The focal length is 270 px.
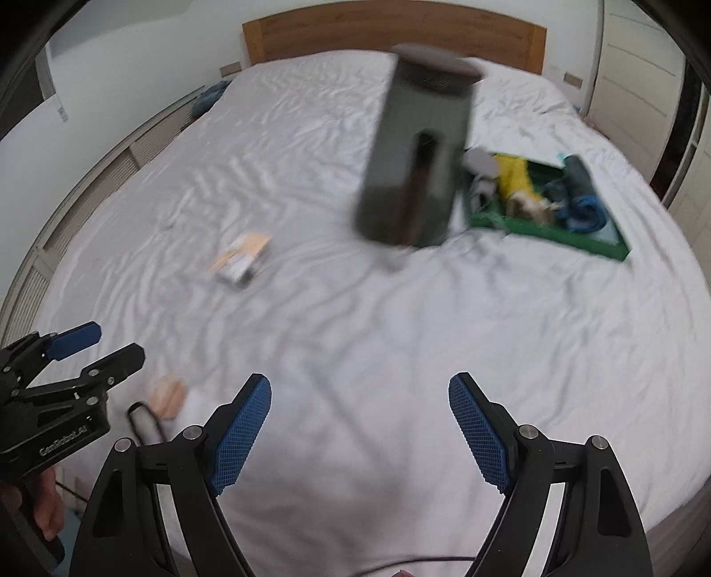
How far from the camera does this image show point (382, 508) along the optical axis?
136 millimetres

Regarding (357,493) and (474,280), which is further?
(474,280)

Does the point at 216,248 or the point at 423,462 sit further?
the point at 216,248

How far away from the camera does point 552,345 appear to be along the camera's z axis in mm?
184

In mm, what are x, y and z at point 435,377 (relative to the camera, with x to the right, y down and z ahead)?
(52, 52, 182)

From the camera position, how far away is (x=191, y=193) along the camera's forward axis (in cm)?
36.1

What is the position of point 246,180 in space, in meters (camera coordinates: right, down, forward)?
(-0.170, -0.182, 0.351)

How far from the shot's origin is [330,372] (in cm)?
19.0

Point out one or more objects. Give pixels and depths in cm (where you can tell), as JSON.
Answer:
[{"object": "shallow green tray", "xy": [578, 242], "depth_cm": 24.3}, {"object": "brown handle", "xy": [418, 156]}]

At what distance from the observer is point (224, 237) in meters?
0.29

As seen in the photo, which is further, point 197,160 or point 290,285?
point 197,160

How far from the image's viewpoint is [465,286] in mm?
223

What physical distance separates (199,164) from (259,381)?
53.4 centimetres

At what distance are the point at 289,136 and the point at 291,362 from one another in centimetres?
43.4

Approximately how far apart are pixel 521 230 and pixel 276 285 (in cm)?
26.4

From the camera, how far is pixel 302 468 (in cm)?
15.4

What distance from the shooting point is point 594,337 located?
0.596 ft

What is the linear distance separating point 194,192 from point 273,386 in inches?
14.28
